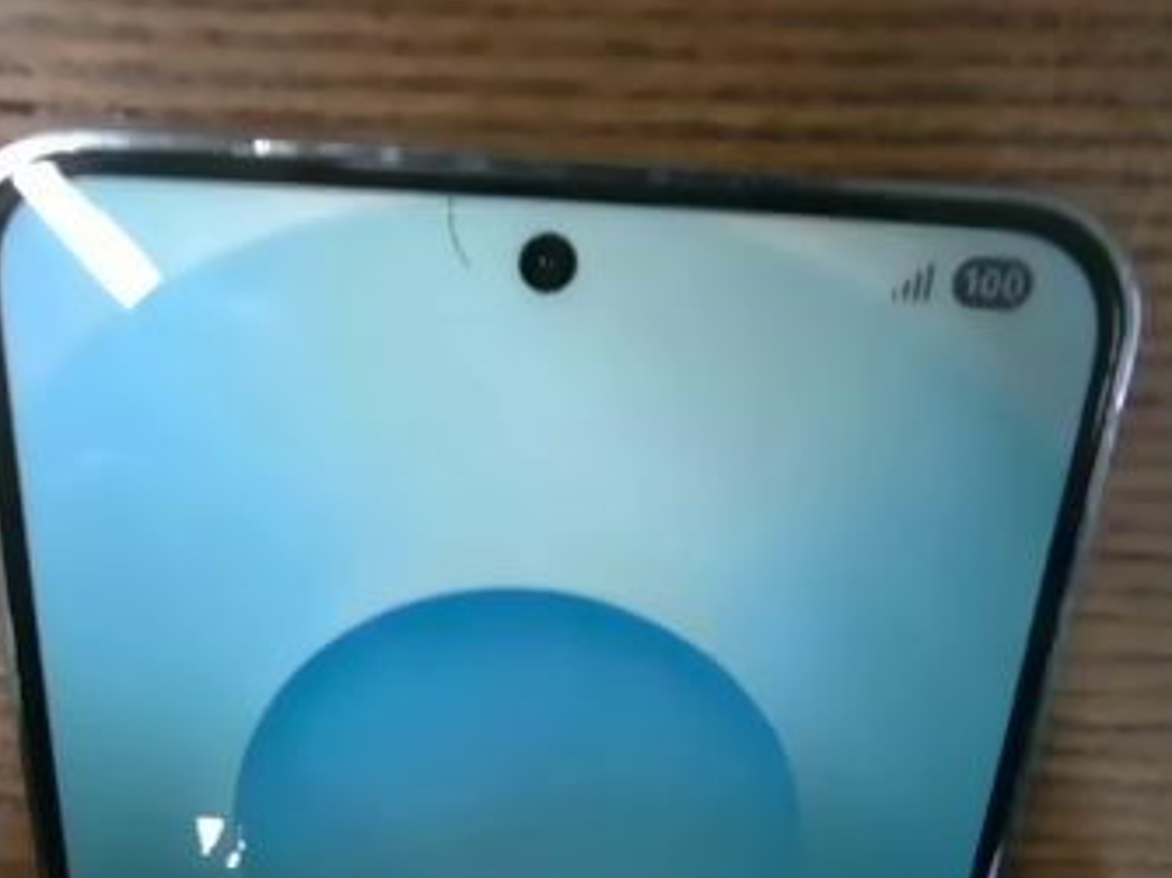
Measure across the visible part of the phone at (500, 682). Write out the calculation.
True span ≈ 7.5 cm
Opposite edges: (15, 682), (1044, 682)
Span in pixels = 1044 - 15 = 1029 px
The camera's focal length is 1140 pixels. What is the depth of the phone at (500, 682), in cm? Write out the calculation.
Depth = focal length * true span / span in pixels = 1140 * 7.5 / 1029 = 8.3 cm
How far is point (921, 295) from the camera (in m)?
0.073
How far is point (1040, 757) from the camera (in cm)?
9.0
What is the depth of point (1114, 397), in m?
0.078
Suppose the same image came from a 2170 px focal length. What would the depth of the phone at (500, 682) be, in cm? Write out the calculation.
Depth = focal length * true span / span in pixels = 2170 * 7.5 / 1029 = 15.8 cm
